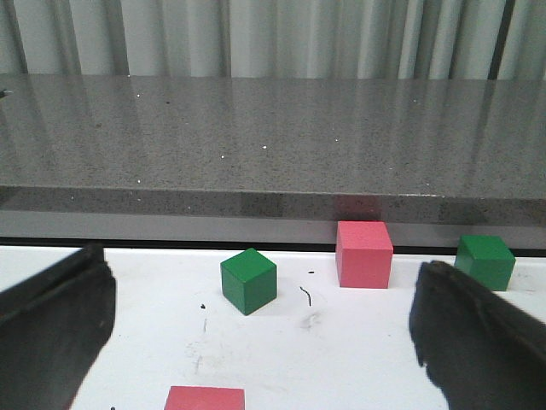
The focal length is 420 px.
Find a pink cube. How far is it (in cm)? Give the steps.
Position in the image: (364, 245)
Edges: (364, 221), (364, 287)
Apparent size = 287 − 221 = 66 px
Actual size ≈ 8.2 cm
Depth = focal length × actual size / apparent size = 420 × 8.2 / 66 = 52.2 cm
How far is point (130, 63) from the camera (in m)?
1.116
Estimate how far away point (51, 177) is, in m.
0.588
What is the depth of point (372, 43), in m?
1.056
